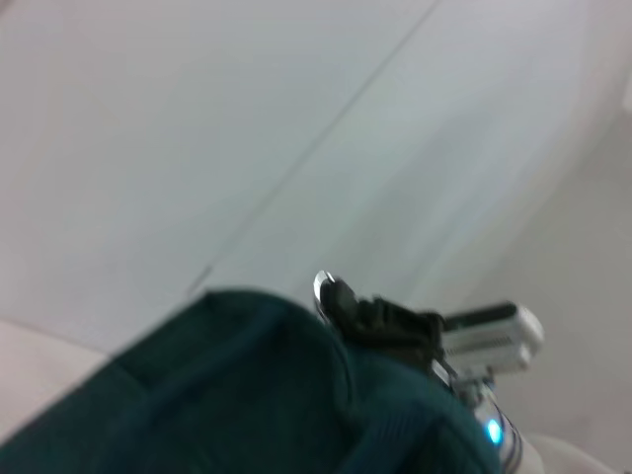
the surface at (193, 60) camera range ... 0.511 meters
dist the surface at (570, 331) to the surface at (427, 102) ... 0.973 meters
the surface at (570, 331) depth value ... 1.540 meters
